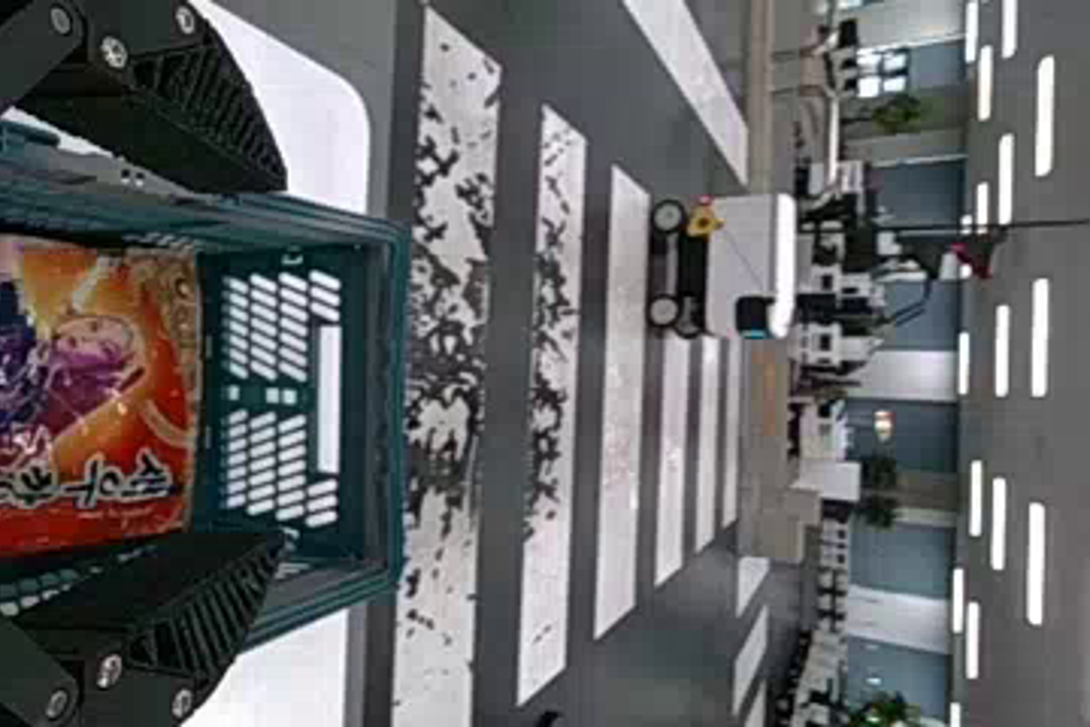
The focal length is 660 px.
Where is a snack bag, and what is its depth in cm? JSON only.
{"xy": [86, 325], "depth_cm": 32.9}
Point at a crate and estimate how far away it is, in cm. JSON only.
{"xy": [304, 265], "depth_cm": 39.8}
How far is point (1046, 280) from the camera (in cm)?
668.1
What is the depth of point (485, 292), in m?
2.149
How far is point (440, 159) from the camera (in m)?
1.919
